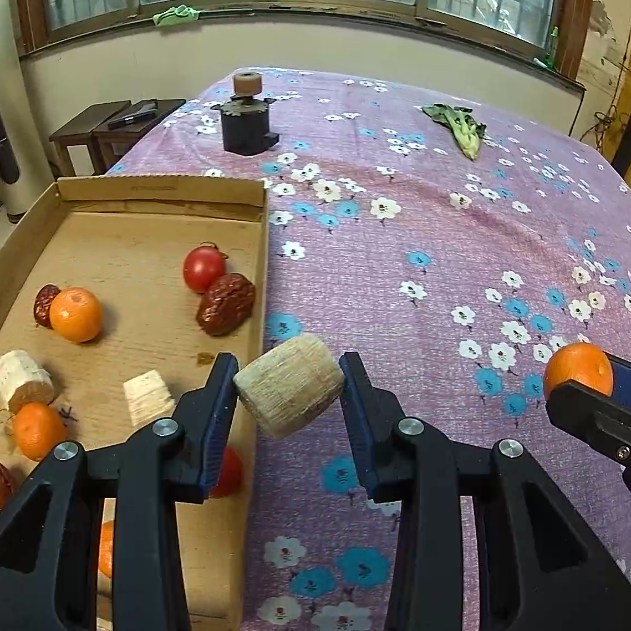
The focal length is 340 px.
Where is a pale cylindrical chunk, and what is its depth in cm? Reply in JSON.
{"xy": [288, 391], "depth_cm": 10.0}
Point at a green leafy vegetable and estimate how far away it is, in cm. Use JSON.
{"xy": [457, 130], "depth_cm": 43.0}
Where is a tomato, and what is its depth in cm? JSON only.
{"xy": [203, 269], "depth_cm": 21.8}
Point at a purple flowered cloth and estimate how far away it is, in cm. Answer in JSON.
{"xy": [443, 254], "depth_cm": 27.3}
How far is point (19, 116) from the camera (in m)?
1.198
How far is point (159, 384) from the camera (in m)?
0.153
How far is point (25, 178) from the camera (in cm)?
137.0
